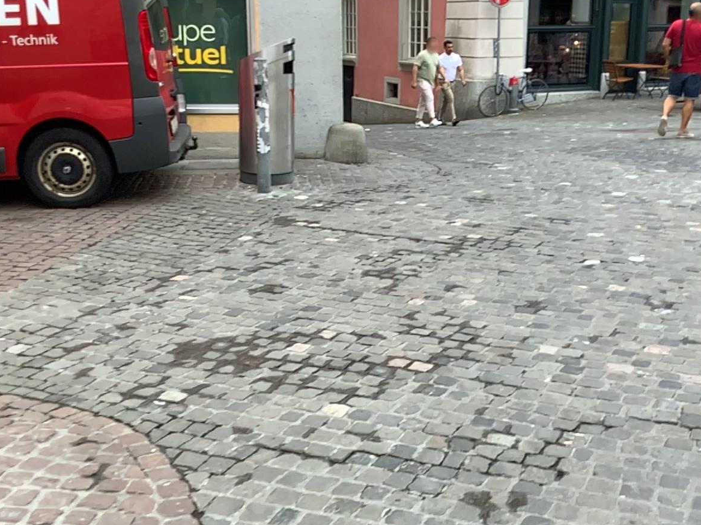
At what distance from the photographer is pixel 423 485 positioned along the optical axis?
9.93 feet

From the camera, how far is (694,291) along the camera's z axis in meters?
4.92

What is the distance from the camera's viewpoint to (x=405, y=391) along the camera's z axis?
12.5 feet

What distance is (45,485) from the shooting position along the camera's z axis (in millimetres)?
3079

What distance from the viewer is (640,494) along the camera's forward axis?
9.57 ft

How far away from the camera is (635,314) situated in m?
4.62

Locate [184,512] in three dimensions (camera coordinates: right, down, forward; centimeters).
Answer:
(-50, 75, 291)

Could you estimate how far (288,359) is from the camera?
13.8 ft

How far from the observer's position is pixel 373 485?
3.04 m

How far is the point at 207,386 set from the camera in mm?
3909

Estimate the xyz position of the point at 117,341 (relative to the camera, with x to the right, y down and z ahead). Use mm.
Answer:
(-1074, 365, 4469)
